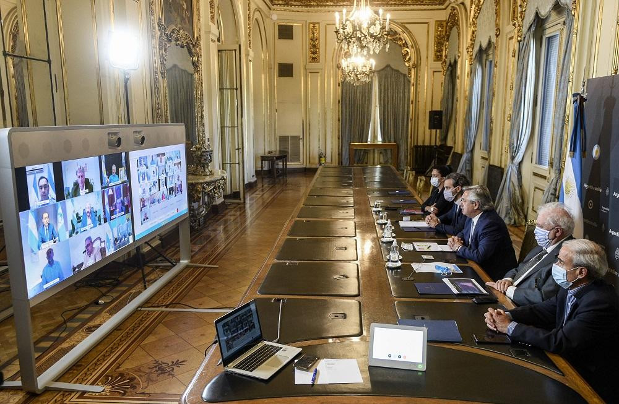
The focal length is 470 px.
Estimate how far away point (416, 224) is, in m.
4.207
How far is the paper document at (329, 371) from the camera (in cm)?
176.8
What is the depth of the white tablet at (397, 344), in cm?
182.1
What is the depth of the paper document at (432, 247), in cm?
347.3
